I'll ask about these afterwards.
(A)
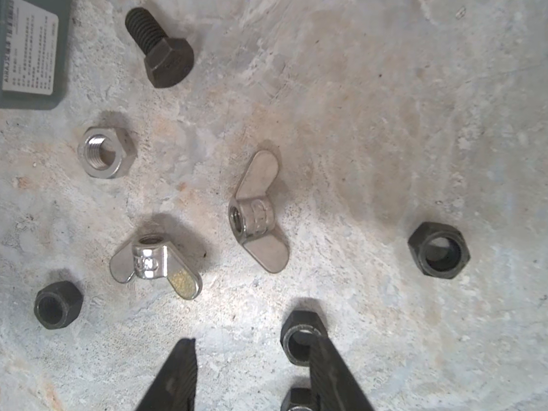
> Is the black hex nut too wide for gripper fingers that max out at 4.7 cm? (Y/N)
N
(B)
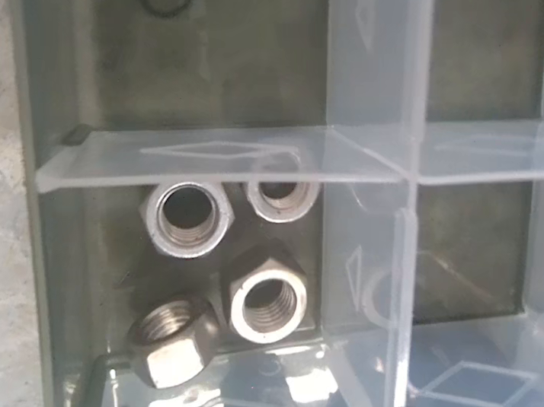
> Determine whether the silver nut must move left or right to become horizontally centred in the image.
right
